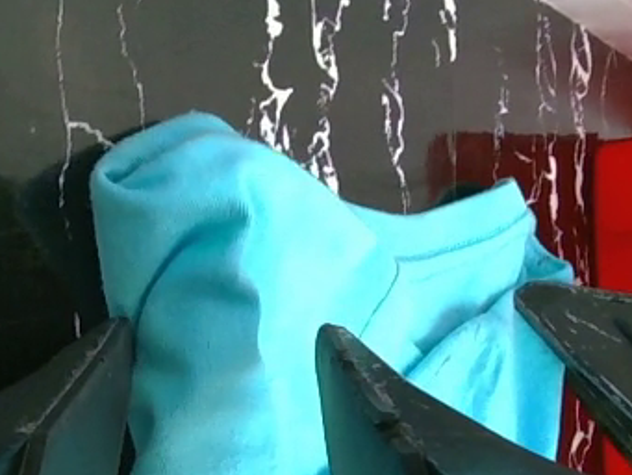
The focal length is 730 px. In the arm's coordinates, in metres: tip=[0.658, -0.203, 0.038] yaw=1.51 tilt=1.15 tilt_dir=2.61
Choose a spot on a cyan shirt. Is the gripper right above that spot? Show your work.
Cyan shirt: at (228, 227)
Where the gripper would land: (217, 345)
Gap right in the image ≈ 0.000 m
Gap up in the image ≈ 0.025 m
Image right, in the arm's axes = (cos(yaw), sin(yaw)) = (cos(1.51), sin(1.51)) = (0.061, 0.998)
Image up, in the arm's axes = (-sin(yaw), cos(yaw)) = (-0.998, 0.061)
Move = gap right × image right + gap up × image up = 0.000 × (0.061, 0.998) + 0.025 × (-0.998, 0.061) = (-0.025, 0.002) m
Goal = tip + move = (0.658, -0.203) + (-0.025, 0.002) = (0.633, -0.201) m
Distance to move = √((-0.025)² + 0.002²) = 0.025 m
Lined up (within 0.02 m)? 0.025 ≥ 0.02, so no
